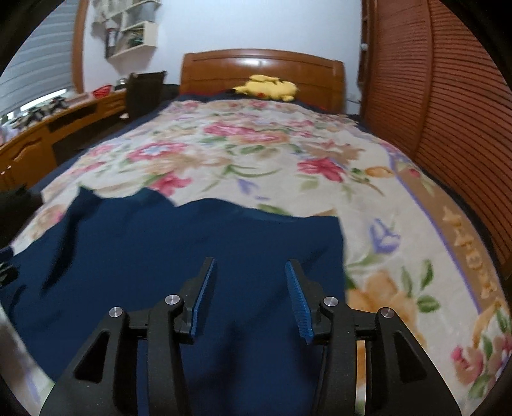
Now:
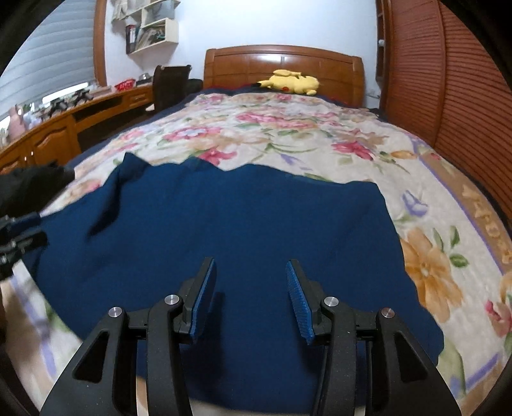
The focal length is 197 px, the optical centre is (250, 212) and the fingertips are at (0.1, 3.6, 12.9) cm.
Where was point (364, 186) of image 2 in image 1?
[323, 222]
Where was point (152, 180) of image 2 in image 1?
[105, 216]
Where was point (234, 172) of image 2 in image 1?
[182, 209]
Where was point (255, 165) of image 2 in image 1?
[204, 200]
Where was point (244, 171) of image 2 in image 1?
[191, 209]
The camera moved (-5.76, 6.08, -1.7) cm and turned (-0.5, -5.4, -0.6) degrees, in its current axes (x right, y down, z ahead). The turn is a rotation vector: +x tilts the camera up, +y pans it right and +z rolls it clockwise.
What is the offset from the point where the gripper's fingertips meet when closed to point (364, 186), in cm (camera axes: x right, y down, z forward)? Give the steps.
Match in image 1: (323, 222)
Lens distortion: too large to triangulate
Depth: about 28.4 cm
Right of the camera: about 18.9 cm
Down from the camera: about -4.3 cm
From the fingertips = (right, down, depth) - fingertips = (18.9, -4.3, 28.4) - (0.1, 3.6, 12.9) = (18.8, -7.9, 15.5) cm
Between the fingers? no
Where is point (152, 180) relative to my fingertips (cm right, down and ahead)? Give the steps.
Match in image 1: (105, 216)
Lens distortion: too large to triangulate
Depth: about 30.4 cm
Right of the camera: about -16.7 cm
Down from the camera: about -5.4 cm
From the fingertips = (right, down, depth) - fingertips = (-16.7, -5.4, 30.4) - (0.1, 3.6, 12.9) = (-16.8, -9.0, 17.5) cm
Between the fingers? no
